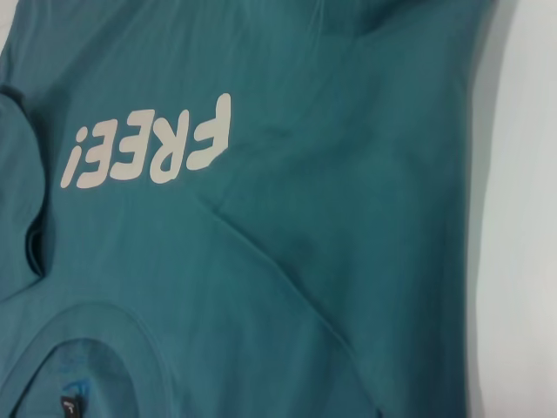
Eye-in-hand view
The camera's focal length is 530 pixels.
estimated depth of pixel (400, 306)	0.230 m
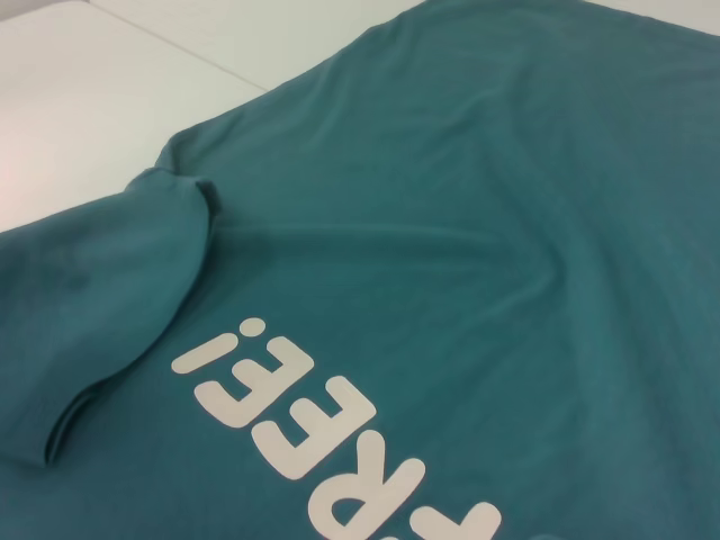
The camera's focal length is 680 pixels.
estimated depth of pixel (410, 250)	0.399 m
